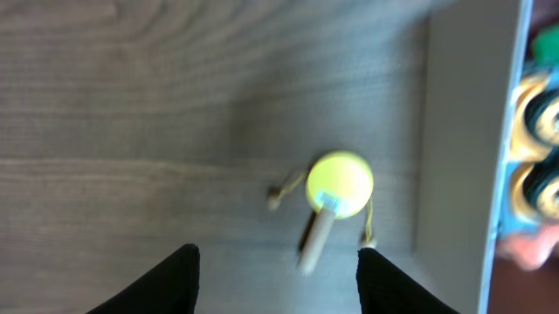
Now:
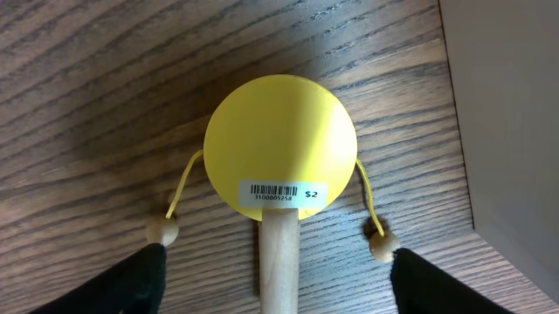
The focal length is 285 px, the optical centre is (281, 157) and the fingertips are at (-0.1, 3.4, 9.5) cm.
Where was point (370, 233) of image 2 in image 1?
[362, 238]
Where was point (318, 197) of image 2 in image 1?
[346, 211]
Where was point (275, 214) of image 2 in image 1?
[327, 210]
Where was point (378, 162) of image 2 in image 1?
[376, 207]
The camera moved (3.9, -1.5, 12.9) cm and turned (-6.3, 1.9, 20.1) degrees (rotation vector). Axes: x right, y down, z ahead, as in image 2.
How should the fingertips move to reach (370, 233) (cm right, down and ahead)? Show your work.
Match in image 1: (362, 238)
Lens distortion: small
With the camera's turn undone = (362, 238) rotated by (6.3, -1.9, -20.1) degrees = (367, 175)
Parallax in y = 175 - 233 = -58 px
Pixels from centre = 175 - 157 = 18 px
Depth = (focal length * move down - pixels from centre * move ahead) / parallax = (285 * (-1.5) - 18 * 12.9) / (-58) = (-427.5 - 232.2) / (-58) = -659.7 / (-58) = 11.4 cm
Right of the camera = (x - centre x) * depth / focal length = (370 - 281) * 11.4 / 285 = 3.6 cm
Down from the camera = (y - centre y) * depth / focal length = (233 - 157) * 11.4 / 285 = 3.0 cm
Offset = (right, down, depth) - fingertips = (3.6, 3.0, 11.4) - (-0.1, 3.4, 9.5) = (3.7, -0.4, 1.9) cm
Would closing now pinch that exact spot? no
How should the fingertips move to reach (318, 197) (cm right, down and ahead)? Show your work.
Match in image 1: (346, 211)
Lens distortion: small
With the camera's turn undone = (346, 211) rotated by (6.3, -1.9, -20.1) degrees = (345, 156)
Parallax in y = 156 - 197 = -41 px
Pixels from centre = 156 - 157 = -1 px
Depth = (focal length * move down - pixels from centre * move ahead) / parallax = (285 * (-1.5) - (-1) * 12.9) / (-41) = (-427.5 - (-12.9)) / (-41) = -414.6 / (-41) = 10.1 cm
Right of the camera = (x - centre x) * depth / focal length = (318 - 281) * 10.1 / 285 = 1.3 cm
Down from the camera = (y - centre y) * depth / focal length = (197 - 157) * 10.1 / 285 = 1.4 cm
Offset = (right, down, depth) - fingertips = (1.3, 1.4, 10.1) - (-0.1, 3.4, 9.5) = (1.4, -2.0, 0.6) cm
Would closing now pinch that exact spot? maybe
